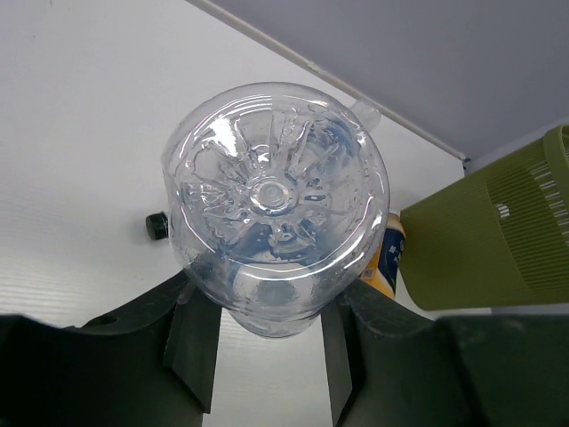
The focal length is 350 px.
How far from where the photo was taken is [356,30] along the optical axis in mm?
639

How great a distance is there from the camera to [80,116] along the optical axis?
40.6 centimetres

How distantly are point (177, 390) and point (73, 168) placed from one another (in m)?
0.38

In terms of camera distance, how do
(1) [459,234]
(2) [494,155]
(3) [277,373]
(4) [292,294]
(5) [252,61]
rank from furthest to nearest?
(2) [494,155] → (5) [252,61] → (1) [459,234] → (3) [277,373] → (4) [292,294]

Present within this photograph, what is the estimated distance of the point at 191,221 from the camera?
0.10 meters

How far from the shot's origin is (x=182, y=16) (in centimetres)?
55.1

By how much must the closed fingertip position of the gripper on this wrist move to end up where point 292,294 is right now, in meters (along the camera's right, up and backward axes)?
(0.007, -0.004, 0.057)

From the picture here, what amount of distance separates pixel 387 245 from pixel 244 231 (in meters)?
0.49

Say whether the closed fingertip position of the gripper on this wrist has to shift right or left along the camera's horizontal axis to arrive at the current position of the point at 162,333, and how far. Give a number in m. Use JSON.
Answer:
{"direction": "left", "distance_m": 0.021}

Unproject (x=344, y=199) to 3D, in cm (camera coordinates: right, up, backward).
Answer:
(1.7, 0.6, -10.2)

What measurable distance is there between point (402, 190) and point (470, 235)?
224mm

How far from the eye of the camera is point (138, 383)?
0.06 m

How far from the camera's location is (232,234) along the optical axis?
0.10 m

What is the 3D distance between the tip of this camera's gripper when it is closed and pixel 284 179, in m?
0.05

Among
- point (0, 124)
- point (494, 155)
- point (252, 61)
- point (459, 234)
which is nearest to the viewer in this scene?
point (0, 124)

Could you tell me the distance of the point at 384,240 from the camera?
0.56 m

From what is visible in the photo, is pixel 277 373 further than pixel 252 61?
No

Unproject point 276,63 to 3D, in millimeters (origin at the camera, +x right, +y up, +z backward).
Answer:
(-19, 286, -639)

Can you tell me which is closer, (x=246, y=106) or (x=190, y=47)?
(x=246, y=106)

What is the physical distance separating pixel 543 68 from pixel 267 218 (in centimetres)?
84.3

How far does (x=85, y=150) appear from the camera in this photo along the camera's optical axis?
0.40m

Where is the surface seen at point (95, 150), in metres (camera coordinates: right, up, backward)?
(-0.224, 0.079, -0.403)

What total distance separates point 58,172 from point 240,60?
13.77 inches

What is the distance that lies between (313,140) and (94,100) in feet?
1.37

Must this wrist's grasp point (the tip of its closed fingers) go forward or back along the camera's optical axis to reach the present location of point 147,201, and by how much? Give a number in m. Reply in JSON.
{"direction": "forward", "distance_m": 0.267}

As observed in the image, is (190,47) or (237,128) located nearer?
(237,128)

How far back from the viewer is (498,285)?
49.9 centimetres
